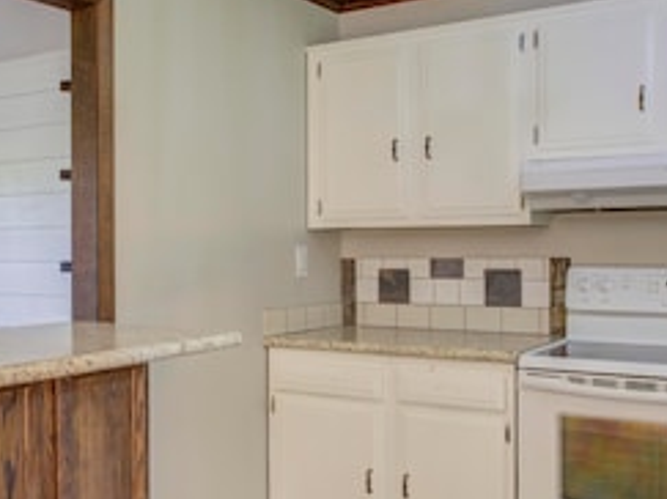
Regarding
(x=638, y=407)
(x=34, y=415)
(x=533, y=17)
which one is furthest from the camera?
(x=533, y=17)

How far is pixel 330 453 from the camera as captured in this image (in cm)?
323

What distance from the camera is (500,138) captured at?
321 centimetres

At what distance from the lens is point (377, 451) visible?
3139mm

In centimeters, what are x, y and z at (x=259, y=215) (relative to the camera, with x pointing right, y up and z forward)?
(-29, 13, 332)

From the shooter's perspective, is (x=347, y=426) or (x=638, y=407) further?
(x=347, y=426)

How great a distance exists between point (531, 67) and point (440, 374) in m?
1.13

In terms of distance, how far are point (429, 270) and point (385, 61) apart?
0.88m

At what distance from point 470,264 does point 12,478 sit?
213cm

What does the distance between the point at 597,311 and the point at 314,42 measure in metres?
1.58

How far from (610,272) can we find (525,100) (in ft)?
2.29

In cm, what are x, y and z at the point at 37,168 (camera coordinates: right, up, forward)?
(-164, 45, 465)

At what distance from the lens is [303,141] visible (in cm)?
359

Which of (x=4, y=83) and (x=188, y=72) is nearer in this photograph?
(x=188, y=72)

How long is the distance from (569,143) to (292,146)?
3.54 ft

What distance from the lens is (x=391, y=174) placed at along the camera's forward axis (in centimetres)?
344

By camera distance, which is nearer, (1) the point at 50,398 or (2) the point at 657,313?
(1) the point at 50,398

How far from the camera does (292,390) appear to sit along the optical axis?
3320 millimetres

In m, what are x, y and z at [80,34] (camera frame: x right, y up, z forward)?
(-0.78, 0.66, 2.62)

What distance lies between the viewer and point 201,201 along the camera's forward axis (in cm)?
301

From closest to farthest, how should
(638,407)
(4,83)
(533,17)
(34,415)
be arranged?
(34,415) < (638,407) < (533,17) < (4,83)

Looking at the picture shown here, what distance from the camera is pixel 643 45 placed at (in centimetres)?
297

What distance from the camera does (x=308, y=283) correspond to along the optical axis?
11.9ft
